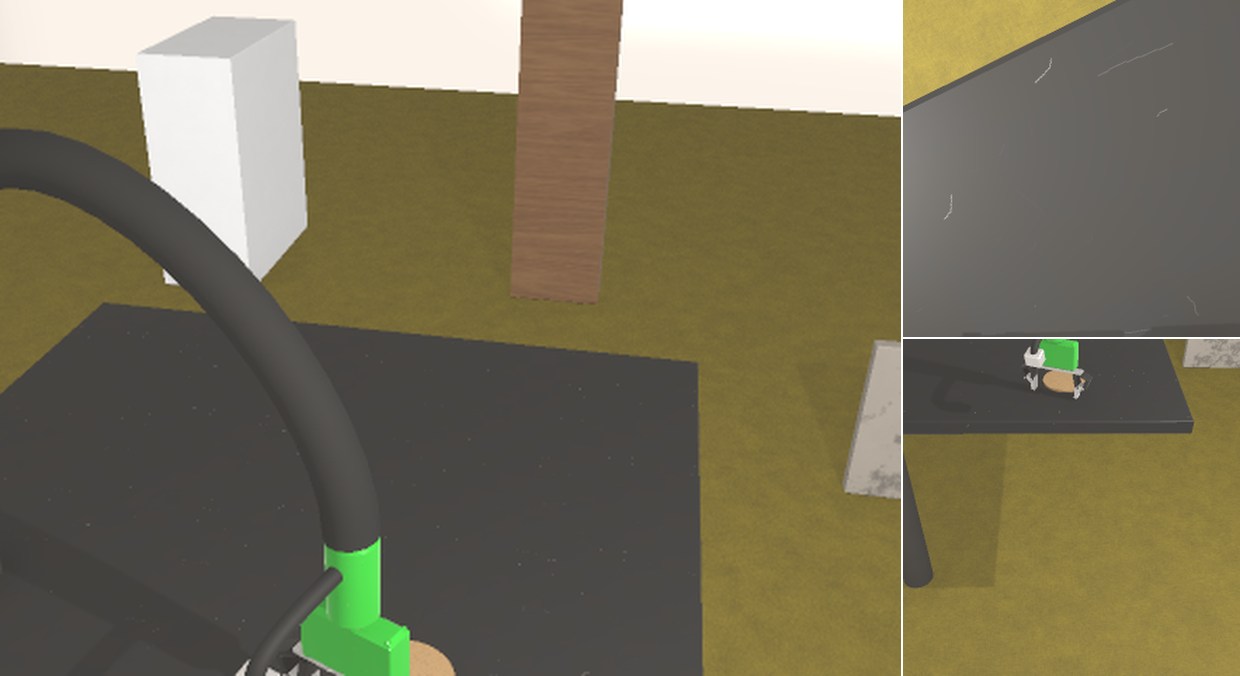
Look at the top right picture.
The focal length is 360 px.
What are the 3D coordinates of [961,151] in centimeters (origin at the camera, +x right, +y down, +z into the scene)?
(-3.4, -0.5, 11.1)

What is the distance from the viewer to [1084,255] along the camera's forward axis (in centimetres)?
11.9

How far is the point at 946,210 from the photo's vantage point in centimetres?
11.4

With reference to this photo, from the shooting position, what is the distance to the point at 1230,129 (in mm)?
114

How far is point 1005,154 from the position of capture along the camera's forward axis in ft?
0.368

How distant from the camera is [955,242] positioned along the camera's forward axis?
11.6 cm

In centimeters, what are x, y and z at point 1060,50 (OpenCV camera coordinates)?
(-0.3, -3.3, 10.8)

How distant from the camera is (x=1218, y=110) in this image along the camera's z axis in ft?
0.371

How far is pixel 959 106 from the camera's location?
0.109 meters

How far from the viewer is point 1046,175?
0.373ft

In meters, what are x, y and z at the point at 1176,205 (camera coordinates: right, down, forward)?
(0.033, 0.013, 0.117)

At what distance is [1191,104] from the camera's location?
4.42 inches
